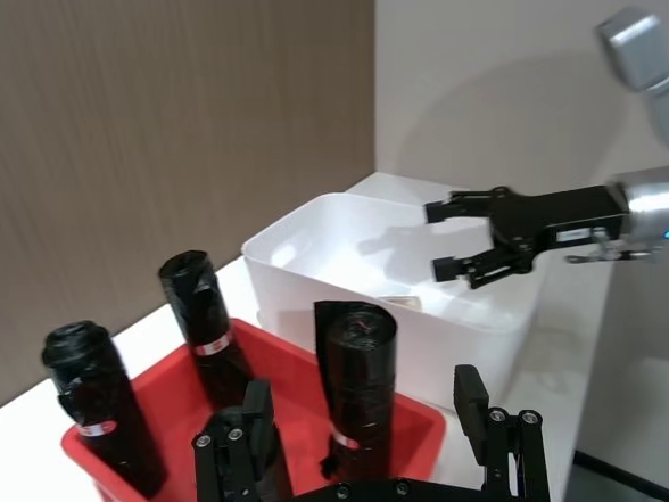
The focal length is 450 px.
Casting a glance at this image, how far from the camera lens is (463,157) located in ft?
2.861

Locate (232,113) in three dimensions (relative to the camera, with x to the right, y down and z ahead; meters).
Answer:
(-0.141, -0.191, 0.619)

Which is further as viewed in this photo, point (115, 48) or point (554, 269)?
point (554, 269)

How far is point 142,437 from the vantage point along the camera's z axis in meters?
0.345

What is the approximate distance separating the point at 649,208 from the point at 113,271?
535mm

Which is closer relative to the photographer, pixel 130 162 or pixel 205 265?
pixel 205 265

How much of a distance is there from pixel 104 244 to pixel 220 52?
0.280 meters

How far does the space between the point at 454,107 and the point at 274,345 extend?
0.623 metres

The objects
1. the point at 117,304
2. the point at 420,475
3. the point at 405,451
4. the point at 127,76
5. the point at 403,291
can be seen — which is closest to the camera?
the point at 420,475

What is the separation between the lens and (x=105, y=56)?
0.458 meters

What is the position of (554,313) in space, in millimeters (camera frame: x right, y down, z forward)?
(274, 78, 552)

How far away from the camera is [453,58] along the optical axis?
0.804 metres

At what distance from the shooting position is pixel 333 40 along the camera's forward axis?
30.02 inches

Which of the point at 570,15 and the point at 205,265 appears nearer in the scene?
the point at 205,265

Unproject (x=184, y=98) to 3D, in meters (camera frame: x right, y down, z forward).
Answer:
(-0.184, -0.188, 0.550)

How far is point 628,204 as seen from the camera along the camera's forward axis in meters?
0.324

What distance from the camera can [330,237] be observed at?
62.6 cm

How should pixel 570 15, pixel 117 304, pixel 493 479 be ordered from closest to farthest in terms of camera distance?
pixel 493 479
pixel 117 304
pixel 570 15

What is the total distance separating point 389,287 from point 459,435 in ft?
0.780

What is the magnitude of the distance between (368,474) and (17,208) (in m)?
0.396

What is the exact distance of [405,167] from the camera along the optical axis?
3.105 feet

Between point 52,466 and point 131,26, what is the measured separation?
435 millimetres

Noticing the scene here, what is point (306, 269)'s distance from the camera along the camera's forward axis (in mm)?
600
